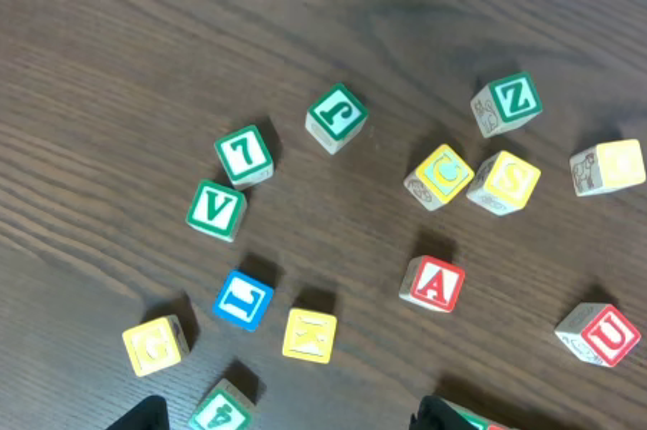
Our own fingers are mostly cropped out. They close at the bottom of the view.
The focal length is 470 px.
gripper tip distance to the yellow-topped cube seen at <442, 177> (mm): 248
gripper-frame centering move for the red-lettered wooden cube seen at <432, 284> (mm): right by 93 and down by 74
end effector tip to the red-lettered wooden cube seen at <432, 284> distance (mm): 225
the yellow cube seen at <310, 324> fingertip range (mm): 201
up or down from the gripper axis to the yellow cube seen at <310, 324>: down
